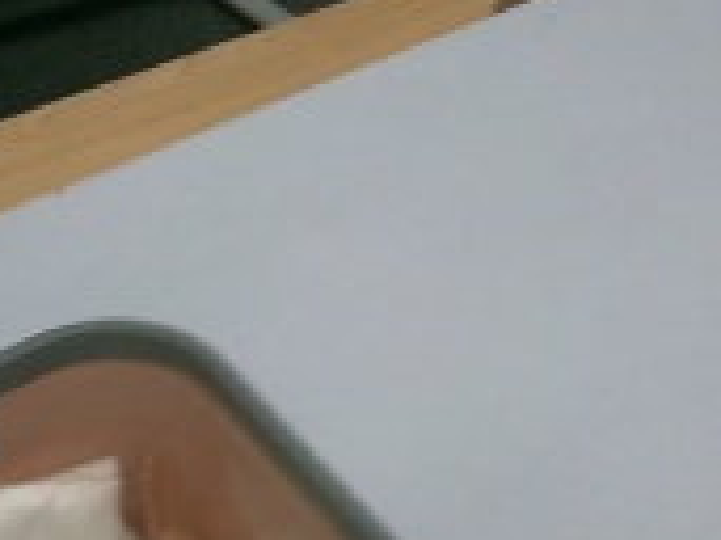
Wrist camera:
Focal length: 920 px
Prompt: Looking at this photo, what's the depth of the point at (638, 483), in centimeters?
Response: 32.0 centimeters.

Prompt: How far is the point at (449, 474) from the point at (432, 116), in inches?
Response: 9.0 inches.

